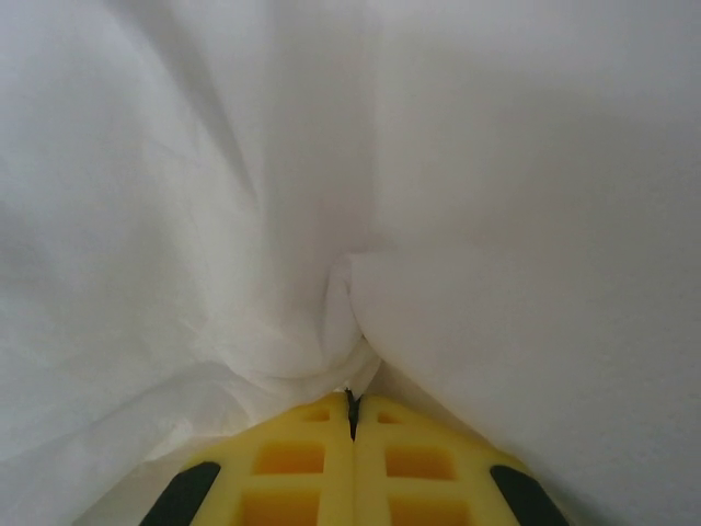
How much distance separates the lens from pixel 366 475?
6.1cm

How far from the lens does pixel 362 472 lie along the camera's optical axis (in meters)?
0.062

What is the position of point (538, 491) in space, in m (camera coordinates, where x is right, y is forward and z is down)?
(0.026, 0.057, 0.031)

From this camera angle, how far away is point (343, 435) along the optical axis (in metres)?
0.072

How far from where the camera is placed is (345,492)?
5.7cm

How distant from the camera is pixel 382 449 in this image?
6.8 centimetres

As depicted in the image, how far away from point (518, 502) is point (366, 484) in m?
0.020

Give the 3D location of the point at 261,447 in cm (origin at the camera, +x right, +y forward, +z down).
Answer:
(-1.4, 7.0, 3.0)

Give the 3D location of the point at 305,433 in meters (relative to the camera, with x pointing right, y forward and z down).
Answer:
(-0.007, 0.073, 0.029)

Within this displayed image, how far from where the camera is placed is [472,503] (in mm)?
56

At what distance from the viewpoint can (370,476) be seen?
0.061 metres

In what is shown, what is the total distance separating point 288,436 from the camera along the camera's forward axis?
0.236ft

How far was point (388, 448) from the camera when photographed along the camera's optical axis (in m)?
0.069
